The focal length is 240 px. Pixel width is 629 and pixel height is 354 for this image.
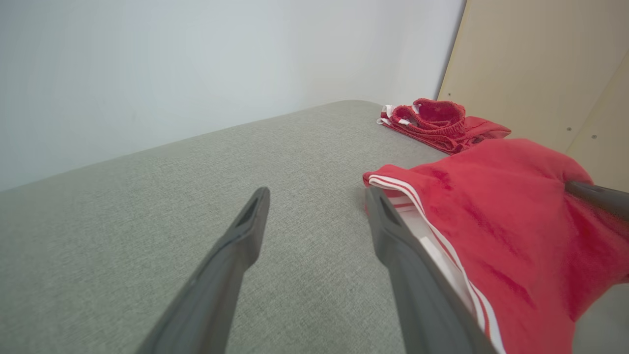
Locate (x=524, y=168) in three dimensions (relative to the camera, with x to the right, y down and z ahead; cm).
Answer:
(21.1, -2.0, 23.7)

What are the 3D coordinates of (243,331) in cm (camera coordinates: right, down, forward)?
(-4.3, 8.6, 14.1)

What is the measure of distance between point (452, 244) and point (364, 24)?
0.750 meters

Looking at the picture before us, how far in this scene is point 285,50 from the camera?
1.933 ft

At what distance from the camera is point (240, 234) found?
78 millimetres

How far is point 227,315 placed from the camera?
67 millimetres

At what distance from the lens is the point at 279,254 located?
0.604 feet

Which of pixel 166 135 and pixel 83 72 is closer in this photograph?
pixel 83 72

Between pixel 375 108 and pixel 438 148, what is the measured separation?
18.8 centimetres

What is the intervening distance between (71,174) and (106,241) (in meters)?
0.136

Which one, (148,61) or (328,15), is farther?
(328,15)

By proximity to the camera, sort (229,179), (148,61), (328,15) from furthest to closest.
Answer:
(328,15) > (148,61) > (229,179)

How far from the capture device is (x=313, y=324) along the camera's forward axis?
0.487 ft

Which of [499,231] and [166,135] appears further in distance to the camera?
[166,135]

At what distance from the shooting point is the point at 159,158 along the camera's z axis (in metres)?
0.282

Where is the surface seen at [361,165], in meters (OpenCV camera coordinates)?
(0.056, -0.027, 0.296)

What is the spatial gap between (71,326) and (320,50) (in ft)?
2.349

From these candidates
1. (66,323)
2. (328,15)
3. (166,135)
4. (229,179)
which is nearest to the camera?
(66,323)

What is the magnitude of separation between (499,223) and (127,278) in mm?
283

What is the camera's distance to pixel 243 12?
19.26 inches

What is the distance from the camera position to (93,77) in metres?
0.380

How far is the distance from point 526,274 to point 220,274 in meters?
0.213

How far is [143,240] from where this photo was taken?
0.599ft
